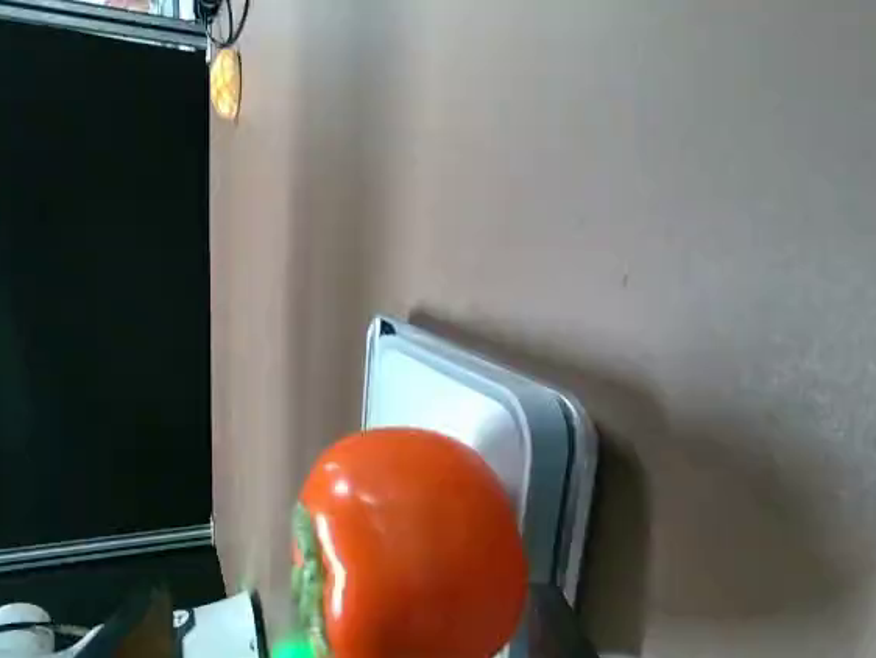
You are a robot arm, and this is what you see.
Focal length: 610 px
The hand is nearer to either the tomato located at (410, 557) or the scale located at (485, 413), and that one is the tomato.
